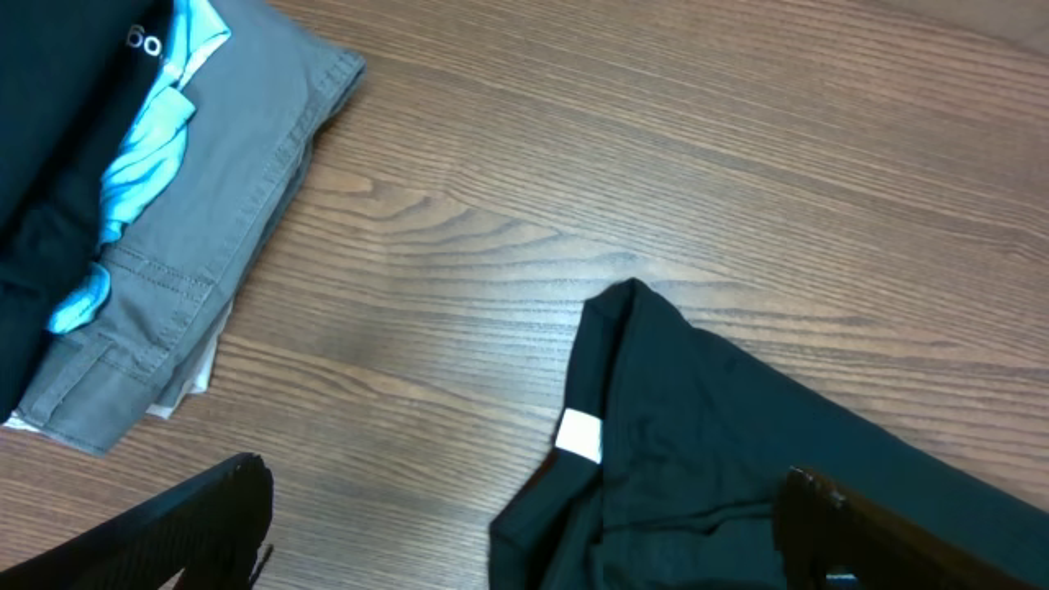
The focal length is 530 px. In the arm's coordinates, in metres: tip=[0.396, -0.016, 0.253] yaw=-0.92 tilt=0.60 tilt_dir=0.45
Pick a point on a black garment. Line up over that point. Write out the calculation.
Black garment: pixel (649, 518)
Where the gripper would land: (470, 397)
Offset right in the image ≈ 0.120 m
Offset up in the image ≈ -0.078 m
Image right, in the arm's axes = (cos(yaw), sin(yaw)) = (cos(-0.92), sin(-0.92)) = (0.606, -0.796)
Image up, in the arm's axes = (-sin(yaw), cos(yaw)) = (0.796, 0.606)
Move = offset right × image right + offset up × image up = 0.120 × (0.606, -0.796) + (-0.078) × (0.796, 0.606) = (0.011, -0.143) m
New position = tip + move = (0.396, -0.016) + (0.011, -0.143) = (0.407, -0.159) m
Distance to move = √(0.011² + (-0.143)²) = 0.143 m
Lined up to begin with (within 0.02 m)? 0.143 ≥ 0.02, so no
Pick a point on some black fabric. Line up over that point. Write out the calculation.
Black fabric: pixel (49, 238)
Where the gripper would land: (470, 397)
Offset right in the image ≈ -0.196 m
Offset up in the image ≈ 0.076 m
Image right, in the arm's axes = (cos(yaw), sin(yaw)) = (cos(-0.92), sin(-0.92)) = (0.606, -0.796)
Image up, in the arm's axes = (-sin(yaw), cos(yaw)) = (0.796, 0.606)
Move = offset right × image right + offset up × image up = -0.196 × (0.606, -0.796) + 0.076 × (0.796, 0.606) = (-0.058, 0.202) m
New position = tip + move = (0.396, -0.016) + (-0.058, 0.202) = (0.338, 0.186) m
Distance to move = √((-0.058)² + 0.202²) = 0.210 m
Lined up to begin with (within 0.02 m)? 0.210 ≥ 0.02, so no
